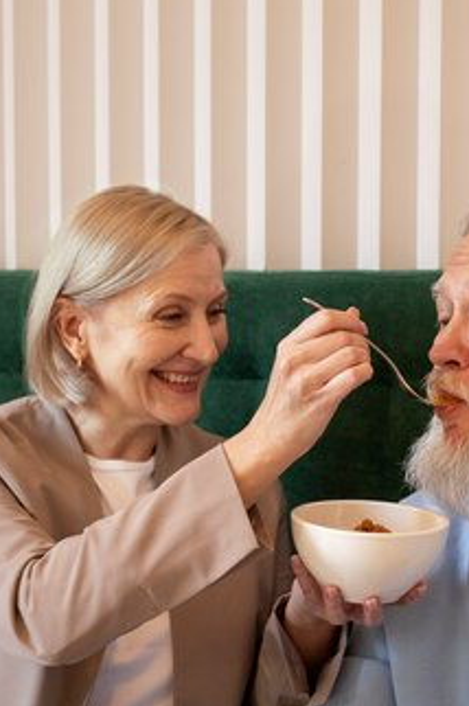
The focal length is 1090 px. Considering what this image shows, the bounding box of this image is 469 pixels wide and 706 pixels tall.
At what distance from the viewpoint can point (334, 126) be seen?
2048 mm

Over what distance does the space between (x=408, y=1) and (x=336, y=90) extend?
0.67ft

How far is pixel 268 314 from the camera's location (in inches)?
72.8

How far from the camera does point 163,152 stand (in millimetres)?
2196

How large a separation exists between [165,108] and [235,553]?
1.25 m

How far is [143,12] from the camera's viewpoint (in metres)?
2.22

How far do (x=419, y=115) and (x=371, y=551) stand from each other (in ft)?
3.56

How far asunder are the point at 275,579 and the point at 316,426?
0.47 metres

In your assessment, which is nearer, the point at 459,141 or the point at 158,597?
the point at 158,597

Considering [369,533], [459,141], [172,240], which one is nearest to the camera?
[369,533]

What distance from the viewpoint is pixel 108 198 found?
1628 millimetres

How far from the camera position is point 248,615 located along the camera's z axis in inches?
61.3

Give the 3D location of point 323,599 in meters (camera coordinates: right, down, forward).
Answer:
(0.10, 0.29, 1.26)

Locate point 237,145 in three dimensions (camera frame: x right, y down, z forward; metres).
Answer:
(0.01, -0.40, 2.14)

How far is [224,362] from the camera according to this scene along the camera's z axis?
190 centimetres

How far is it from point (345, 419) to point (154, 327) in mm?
400

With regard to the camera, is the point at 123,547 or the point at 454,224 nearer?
the point at 123,547

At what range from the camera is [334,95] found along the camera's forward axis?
2046mm

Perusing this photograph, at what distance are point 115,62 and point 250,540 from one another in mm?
1360

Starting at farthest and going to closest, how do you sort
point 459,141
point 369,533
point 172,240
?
point 459,141 > point 172,240 > point 369,533

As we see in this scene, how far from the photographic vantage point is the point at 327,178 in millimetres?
2058

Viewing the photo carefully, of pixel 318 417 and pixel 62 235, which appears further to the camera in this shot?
pixel 62 235

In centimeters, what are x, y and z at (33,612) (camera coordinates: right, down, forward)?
(-23, 29, 123)
